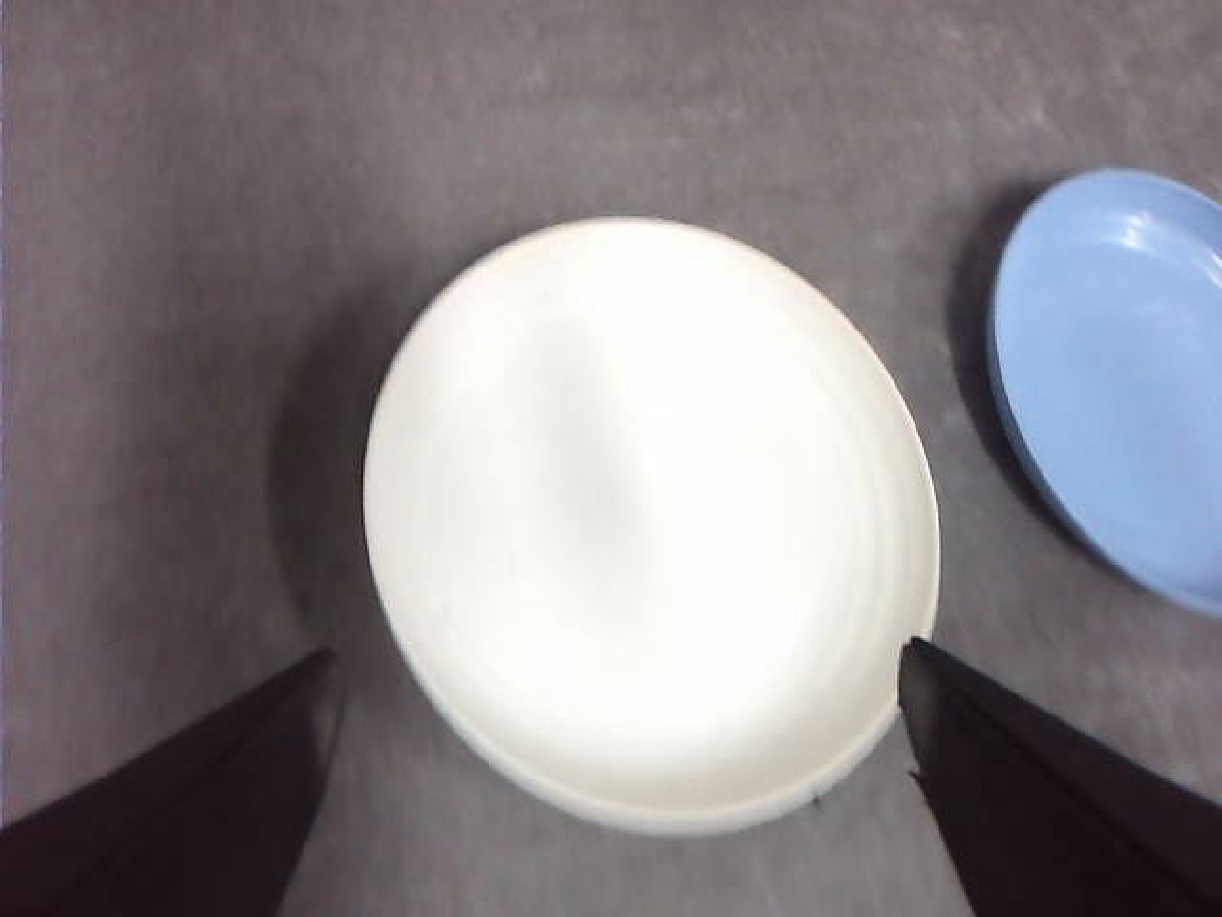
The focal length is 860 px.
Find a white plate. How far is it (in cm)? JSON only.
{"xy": [650, 518], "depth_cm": 31.2}
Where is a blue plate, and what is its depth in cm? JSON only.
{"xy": [1117, 381], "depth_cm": 39.4}
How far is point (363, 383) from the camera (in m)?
0.30
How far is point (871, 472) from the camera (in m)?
0.33
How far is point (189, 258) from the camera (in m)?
0.29
